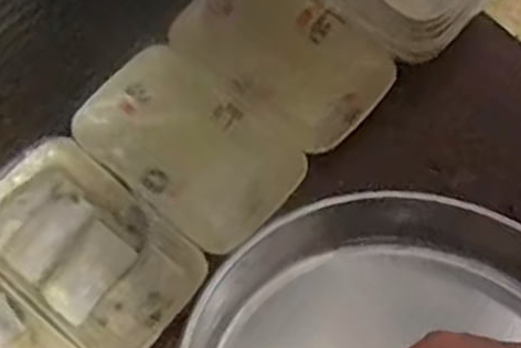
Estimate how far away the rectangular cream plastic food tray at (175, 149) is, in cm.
64.8
